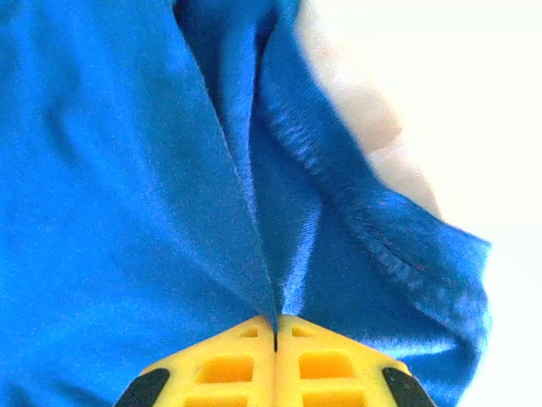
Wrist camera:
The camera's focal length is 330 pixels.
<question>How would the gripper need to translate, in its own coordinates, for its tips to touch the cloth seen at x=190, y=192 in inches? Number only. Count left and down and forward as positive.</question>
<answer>(+1.1, -1.0, +1.6)</answer>
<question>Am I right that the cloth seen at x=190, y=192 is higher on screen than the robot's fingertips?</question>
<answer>yes</answer>
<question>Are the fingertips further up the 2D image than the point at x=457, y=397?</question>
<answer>yes</answer>
